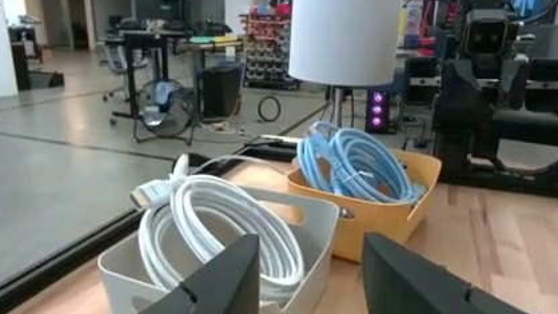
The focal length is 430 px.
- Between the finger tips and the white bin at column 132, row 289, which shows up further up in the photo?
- The finger tips are further up in the photo.
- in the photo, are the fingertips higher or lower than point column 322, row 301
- The fingertips are higher in the photo.
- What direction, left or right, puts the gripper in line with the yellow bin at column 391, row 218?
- The answer is right.
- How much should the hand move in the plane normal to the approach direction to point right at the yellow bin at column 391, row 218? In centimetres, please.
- To line the gripper up with the yellow bin at column 391, row 218 in its own frame, it should move 10.3 cm to the right and 12.4 cm down.
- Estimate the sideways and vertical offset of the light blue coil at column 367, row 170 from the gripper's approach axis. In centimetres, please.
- It's 9.6 cm to the right and 10.7 cm down.
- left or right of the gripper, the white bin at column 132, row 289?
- Left, no doubt.
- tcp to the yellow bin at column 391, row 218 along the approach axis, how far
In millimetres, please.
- About 276 mm.
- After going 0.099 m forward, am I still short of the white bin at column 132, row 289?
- yes
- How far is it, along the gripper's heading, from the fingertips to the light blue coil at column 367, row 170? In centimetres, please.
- Approx. 36.4 cm.
